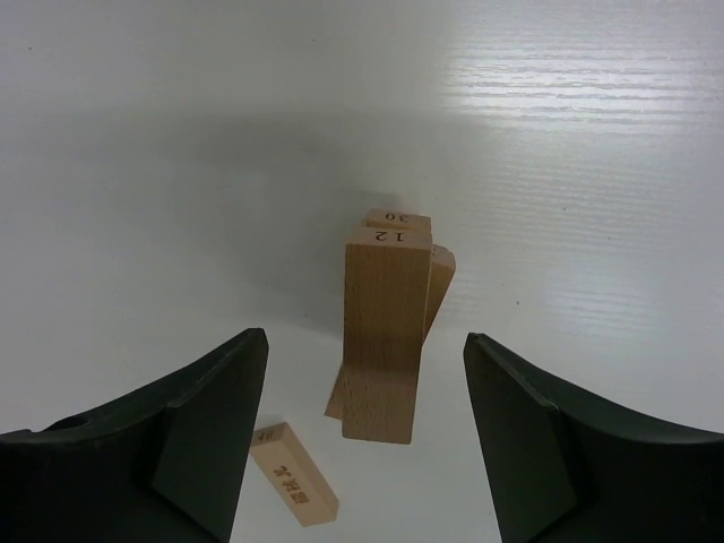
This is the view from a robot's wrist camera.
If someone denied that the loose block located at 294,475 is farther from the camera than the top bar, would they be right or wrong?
Wrong

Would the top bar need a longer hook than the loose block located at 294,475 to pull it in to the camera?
No

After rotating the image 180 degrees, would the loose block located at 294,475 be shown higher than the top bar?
Yes

